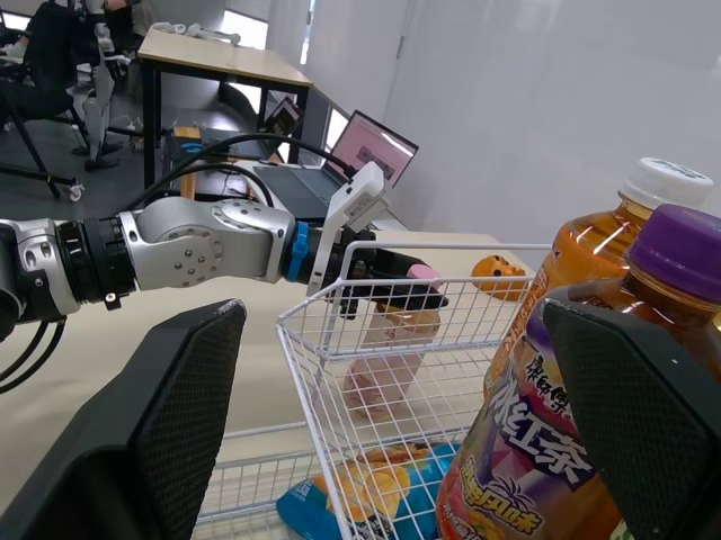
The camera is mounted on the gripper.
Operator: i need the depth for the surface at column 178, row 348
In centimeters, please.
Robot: 7.1 centimeters
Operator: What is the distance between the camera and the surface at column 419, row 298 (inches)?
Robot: 14.3 inches
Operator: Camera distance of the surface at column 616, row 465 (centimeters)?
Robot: 7.7 centimeters
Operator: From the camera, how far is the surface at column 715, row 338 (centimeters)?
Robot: 12.8 centimeters
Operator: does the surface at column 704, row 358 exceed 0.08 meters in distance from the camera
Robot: yep
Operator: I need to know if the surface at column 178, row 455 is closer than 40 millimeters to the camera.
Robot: nope
